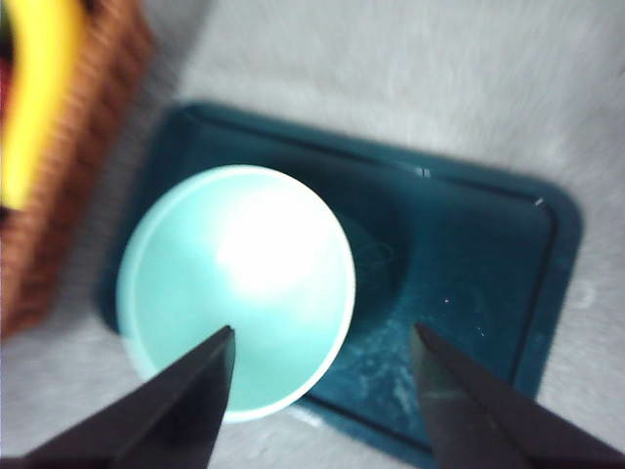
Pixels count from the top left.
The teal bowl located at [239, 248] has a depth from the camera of 11 in.
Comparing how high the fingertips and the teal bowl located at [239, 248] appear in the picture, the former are lower.
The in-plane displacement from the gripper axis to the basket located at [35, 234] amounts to 7 in to the left and 1 in down.
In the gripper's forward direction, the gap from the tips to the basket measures 6 in.
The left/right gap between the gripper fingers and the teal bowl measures 2 in to the left.
